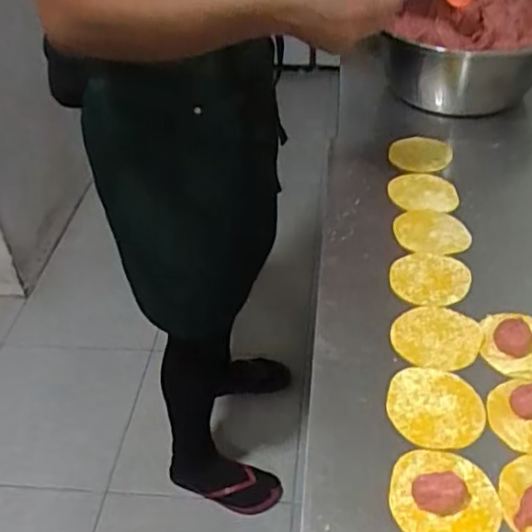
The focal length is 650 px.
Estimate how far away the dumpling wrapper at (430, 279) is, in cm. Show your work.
Opposite edges: (388, 277), (472, 281)
Actual size ≈ 9.0 cm
Size in pixels = sqrt((472 - 388)^2 + (281 - 277)^2) = 84 px
Depth = focal length * actual size / size in pixels = 650 * 9.0 / 84 = 69.6 cm
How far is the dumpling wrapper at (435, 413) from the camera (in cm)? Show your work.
Opposite edges: (385, 408), (485, 408)
Actual size ≈ 8.8 cm
Size in pixels = 485 - 385 = 100 px
Depth = focal length * actual size / size in pixels = 650 * 8.8 / 100 = 57.2 cm
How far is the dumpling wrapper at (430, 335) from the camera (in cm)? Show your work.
Opposite edges: (390, 329), (481, 344)
Actual size ≈ 9.0 cm
Size in pixels = sqrt((481 - 390)^2 + (344 - 329)^2) = 92 px
Depth = focal length * actual size / size in pixels = 650 * 9.0 / 92 = 63.6 cm
